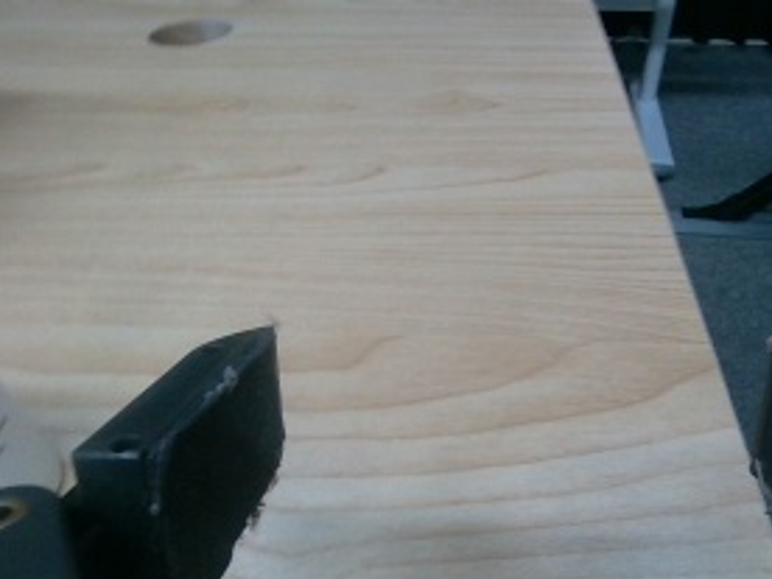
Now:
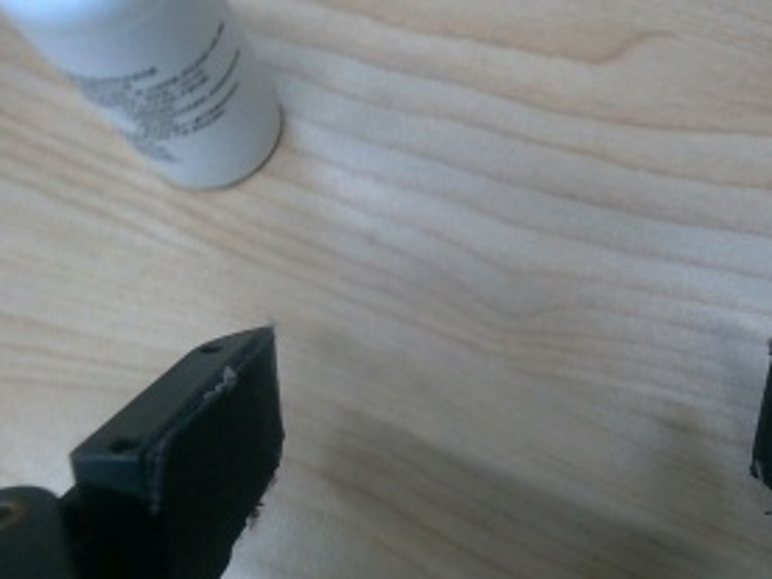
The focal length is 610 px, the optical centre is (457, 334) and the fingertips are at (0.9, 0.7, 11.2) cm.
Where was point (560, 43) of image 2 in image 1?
[313, 361]
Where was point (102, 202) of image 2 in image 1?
out of view
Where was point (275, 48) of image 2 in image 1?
[59, 415]
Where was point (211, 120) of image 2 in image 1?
out of view
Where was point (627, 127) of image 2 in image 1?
[377, 409]
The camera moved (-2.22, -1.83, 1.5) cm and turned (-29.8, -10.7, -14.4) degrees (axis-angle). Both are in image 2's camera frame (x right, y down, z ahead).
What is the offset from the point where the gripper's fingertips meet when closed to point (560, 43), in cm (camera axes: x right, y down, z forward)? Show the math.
Same point in image 1: (313, 361)
Lens distortion: small
Corrected for the turn = (313, 361) rotated by (29.8, 10.7, 14.4) degrees = (461, -2)
Shift in x = 461 - 560 = -99 px
Pixels from centre = 461 - 457 = 4 px
Depth = (focal length × move right - pixels from centre × move ahead) / shift = (610 × (-2.22) - 4 × 1.5) / (-99) = (-1354.2 - 6) / (-99) = -1360.2 / (-99) = 13.7 cm
Right of the camera = (x - centre x) × depth / focal length = (560 - 457) × 13.7 / 610 = 2.3 cm
Down from the camera = (y - centre y) × depth / focal length = (43 - 334) × 13.7 / 610 = -6.5 cm
From the fingertips = (right, down, depth) - fingertips = (2.3, -6.5, 13.7) - (0.9, 0.7, 11.2) = (1.4, -7.2, 2.5) cm
Between the fingers? no
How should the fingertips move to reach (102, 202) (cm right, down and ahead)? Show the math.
Same point in image 1: out of view, so can't triangulate
Depth ≈ 13.0 cm
Right of the camera = (x - centre x) × depth / focal length = (102 - 457) × 13.0 / 610 = -7.6 cm
Down from the camera = (y - centre y) × depth / focal length = (202 - 334) × 13.0 / 610 = -2.8 cm
From the fingertips = (right, down, depth) - fingertips = (-7.6, -2.8, 13.0) - (0.9, 0.7, 11.2) = (-8.5, -3.5, 1.8) cm
Between the fingers? no
